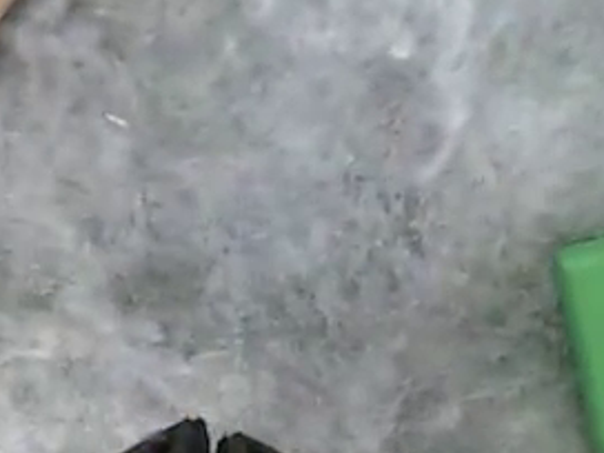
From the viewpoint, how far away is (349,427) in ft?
0.488

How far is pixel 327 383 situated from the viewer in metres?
0.148

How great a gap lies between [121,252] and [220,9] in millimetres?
36

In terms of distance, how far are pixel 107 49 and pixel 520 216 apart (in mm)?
63

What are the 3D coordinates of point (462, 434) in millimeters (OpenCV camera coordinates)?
(25, 32, 151)

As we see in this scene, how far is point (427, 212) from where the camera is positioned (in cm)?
14.6

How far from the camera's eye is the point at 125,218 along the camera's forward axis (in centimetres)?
14.2

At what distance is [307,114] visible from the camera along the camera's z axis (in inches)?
5.59

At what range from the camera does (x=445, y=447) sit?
0.151m

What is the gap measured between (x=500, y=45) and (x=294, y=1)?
0.097 ft

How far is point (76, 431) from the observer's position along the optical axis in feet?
0.476

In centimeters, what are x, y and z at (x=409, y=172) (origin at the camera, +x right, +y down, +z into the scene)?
(1.5, -0.8, 14.5)

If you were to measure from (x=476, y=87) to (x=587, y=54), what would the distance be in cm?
1.6

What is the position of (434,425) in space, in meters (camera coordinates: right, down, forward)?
(0.020, 0.030, 0.150)

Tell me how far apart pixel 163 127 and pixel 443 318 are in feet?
0.162

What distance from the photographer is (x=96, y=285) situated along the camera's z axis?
0.143 metres

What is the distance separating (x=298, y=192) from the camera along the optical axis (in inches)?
5.66
